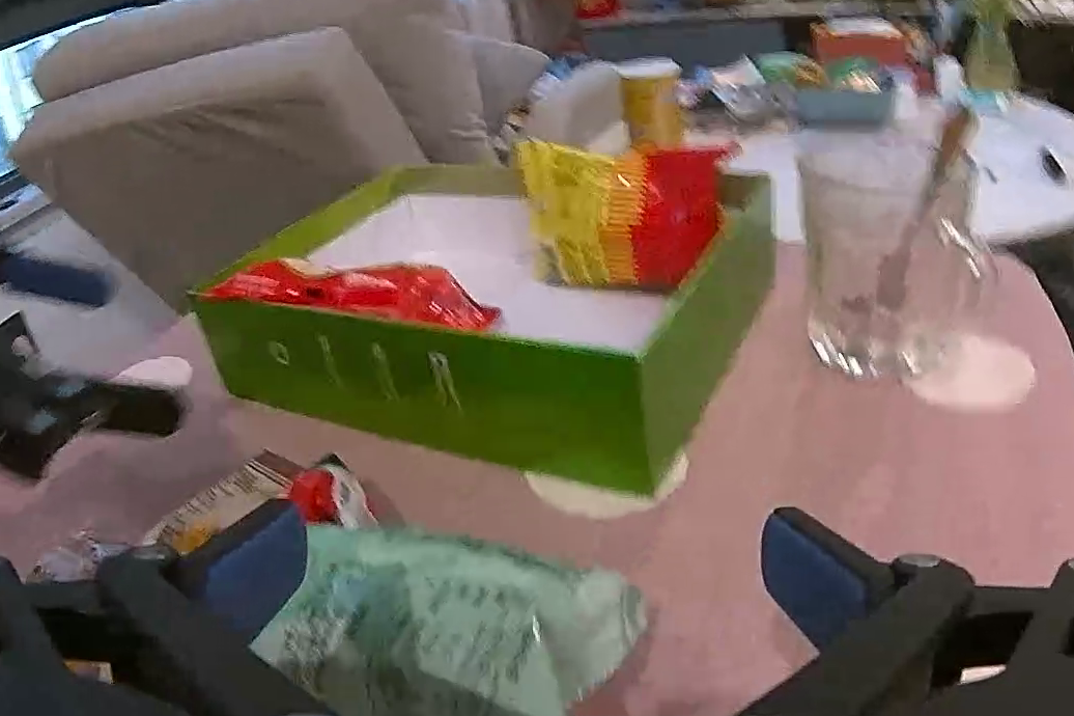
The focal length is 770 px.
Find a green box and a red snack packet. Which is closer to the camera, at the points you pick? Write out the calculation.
Green box: at (603, 417), depth ≈ 29.4 cm
Red snack packet: at (430, 296), depth ≈ 39.8 cm
Comparison: 29.4 < 39.8
Closer: green box
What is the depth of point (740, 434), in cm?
33.7
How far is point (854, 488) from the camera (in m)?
0.292
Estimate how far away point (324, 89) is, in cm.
63.9
